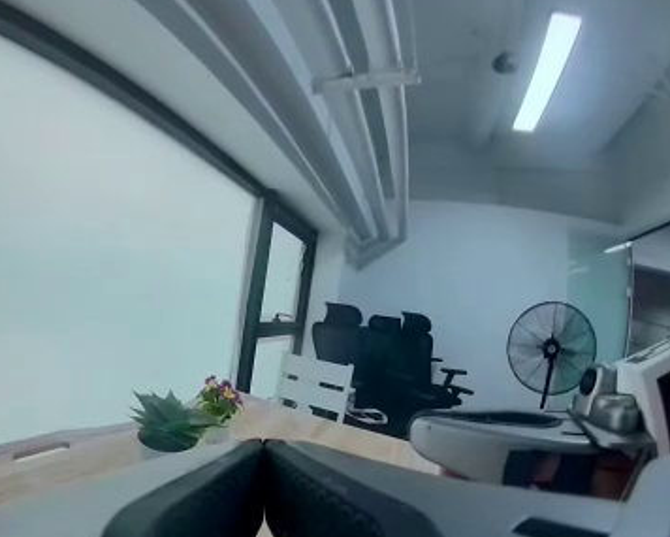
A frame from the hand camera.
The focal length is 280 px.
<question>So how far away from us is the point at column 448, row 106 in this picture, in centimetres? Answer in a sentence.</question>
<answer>Relative to the camera, the point at column 448, row 106 sits at a depth of 280.7 centimetres.</answer>
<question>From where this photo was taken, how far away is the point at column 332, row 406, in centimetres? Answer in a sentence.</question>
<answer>The range from the camera to the point at column 332, row 406 is 126.7 centimetres.</answer>
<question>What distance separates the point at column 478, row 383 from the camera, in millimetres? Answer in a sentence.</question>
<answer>The camera sees the point at column 478, row 383 at a depth of 2846 millimetres.</answer>
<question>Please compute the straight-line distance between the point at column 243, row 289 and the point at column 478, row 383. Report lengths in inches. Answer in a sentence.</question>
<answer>The point at column 243, row 289 and the point at column 478, row 383 are 103.9 inches apart.</answer>
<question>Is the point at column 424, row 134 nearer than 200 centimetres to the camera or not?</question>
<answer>no</answer>
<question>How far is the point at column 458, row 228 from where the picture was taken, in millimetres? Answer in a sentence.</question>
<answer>From the viewpoint of this photo, the point at column 458, row 228 is 3238 millimetres away.</answer>
